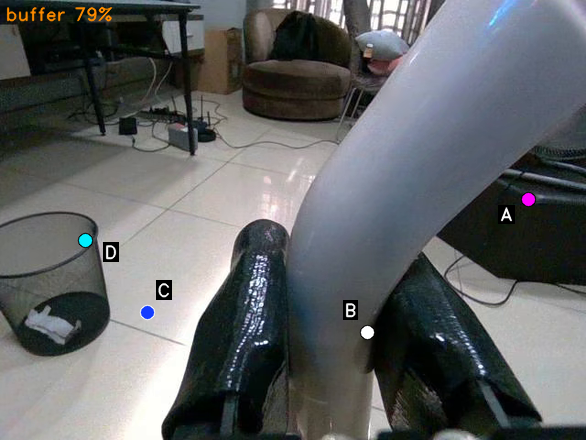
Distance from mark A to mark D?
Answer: Just about 1.169 m.
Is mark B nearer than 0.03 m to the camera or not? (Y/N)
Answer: N.
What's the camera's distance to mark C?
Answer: The depth is 0.920 m.
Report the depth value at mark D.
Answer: 0.854 m or so.
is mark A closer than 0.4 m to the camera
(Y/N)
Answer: N.
